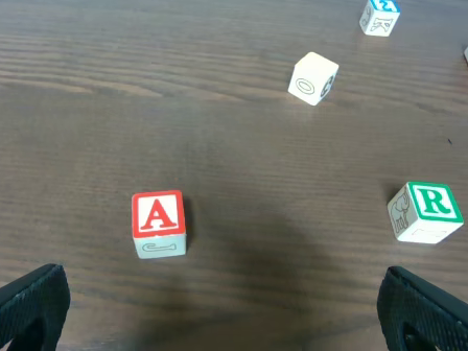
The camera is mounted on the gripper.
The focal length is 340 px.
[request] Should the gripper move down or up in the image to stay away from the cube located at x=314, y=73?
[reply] Down
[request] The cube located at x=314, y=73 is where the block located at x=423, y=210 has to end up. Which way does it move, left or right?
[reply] Left
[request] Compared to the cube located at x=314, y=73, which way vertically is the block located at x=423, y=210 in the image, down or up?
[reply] Down
